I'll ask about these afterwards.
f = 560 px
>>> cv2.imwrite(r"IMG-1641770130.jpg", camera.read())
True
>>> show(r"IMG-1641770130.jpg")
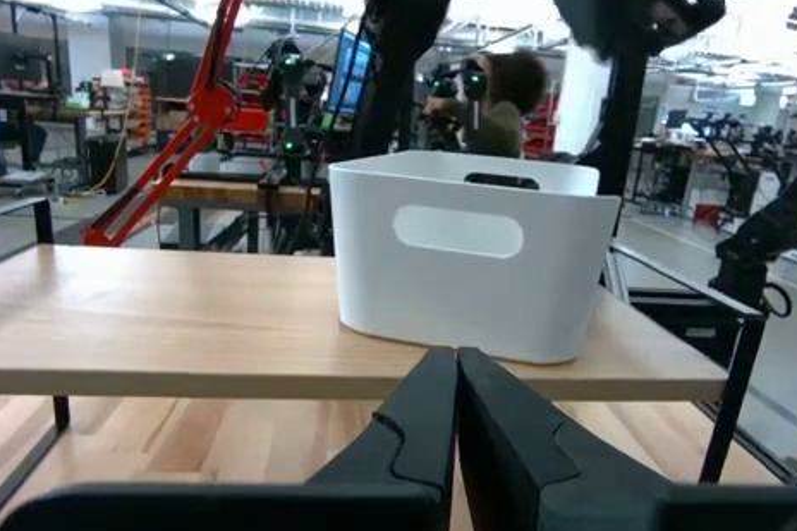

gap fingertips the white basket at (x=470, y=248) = 16.7 centimetres.
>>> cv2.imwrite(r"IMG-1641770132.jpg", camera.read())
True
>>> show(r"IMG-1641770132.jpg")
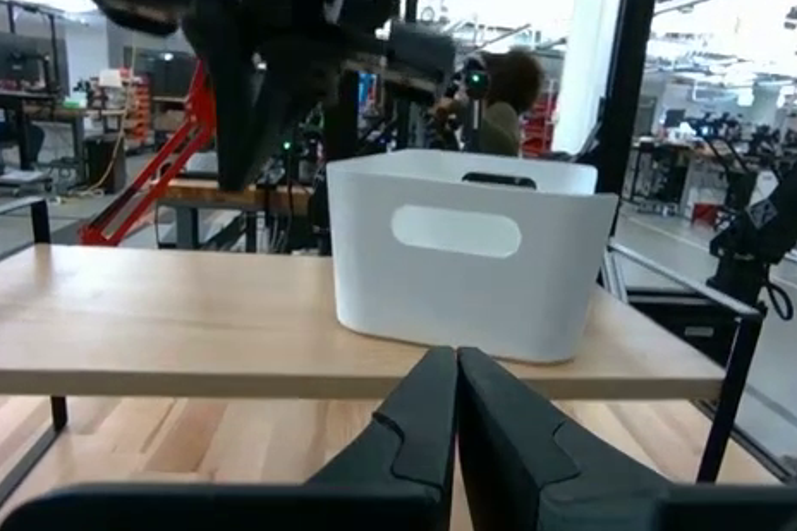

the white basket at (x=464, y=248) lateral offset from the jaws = 1.3 centimetres right.
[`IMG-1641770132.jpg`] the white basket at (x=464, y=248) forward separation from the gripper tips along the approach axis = 14.5 centimetres.
